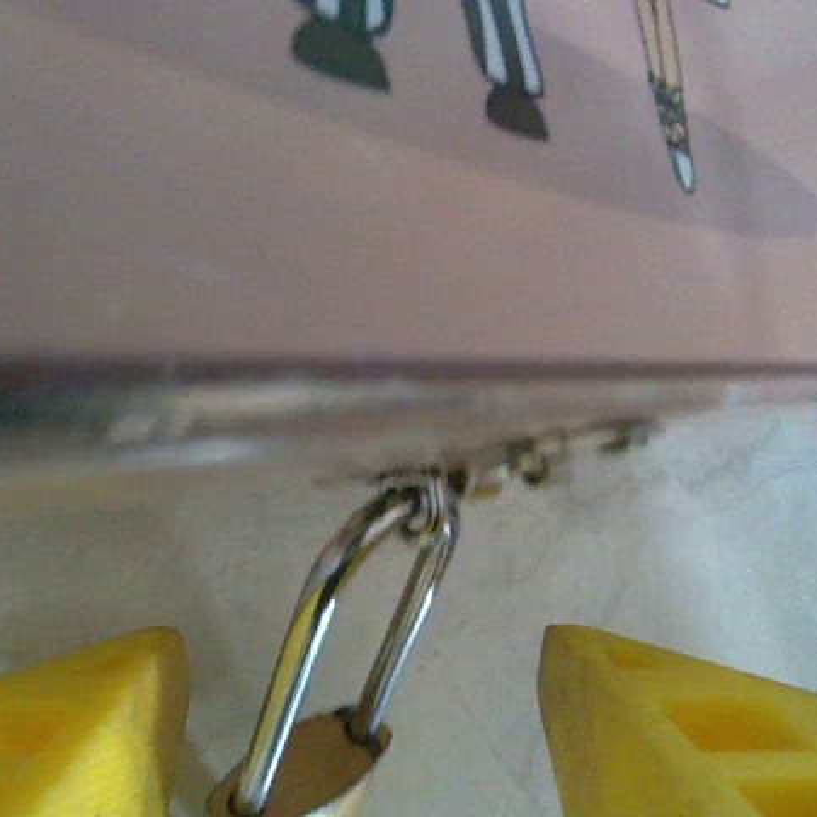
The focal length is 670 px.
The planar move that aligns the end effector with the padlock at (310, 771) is 0.7 centimetres to the left and 1.1 centimetres down.
